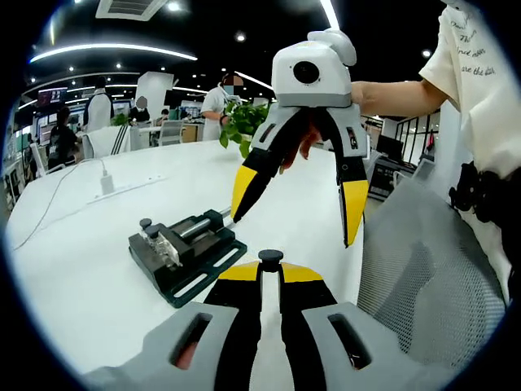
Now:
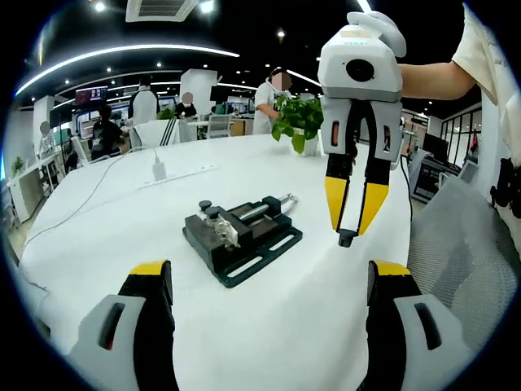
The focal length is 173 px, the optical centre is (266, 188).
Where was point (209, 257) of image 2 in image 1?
[153, 278]
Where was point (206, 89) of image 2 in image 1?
[161, 93]
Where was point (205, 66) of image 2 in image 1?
[163, 69]
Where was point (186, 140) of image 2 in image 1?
[136, 148]
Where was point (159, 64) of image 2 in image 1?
[118, 65]
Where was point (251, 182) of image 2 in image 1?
[196, 192]
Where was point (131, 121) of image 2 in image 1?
[86, 127]
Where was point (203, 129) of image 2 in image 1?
[155, 134]
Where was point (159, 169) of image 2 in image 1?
[106, 183]
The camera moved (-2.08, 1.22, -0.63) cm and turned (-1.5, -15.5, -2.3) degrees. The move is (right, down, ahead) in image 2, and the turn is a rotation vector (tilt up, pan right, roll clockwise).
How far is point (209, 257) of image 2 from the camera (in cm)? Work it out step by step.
Match in image 1: (153, 278)
Lens distortion: too large to triangulate
Estimated depth ~ 18.1 cm
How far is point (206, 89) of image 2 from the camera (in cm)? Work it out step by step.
Match in image 1: (161, 93)
Lens distortion: too large to triangulate
Estimated depth ~ 443.7 cm
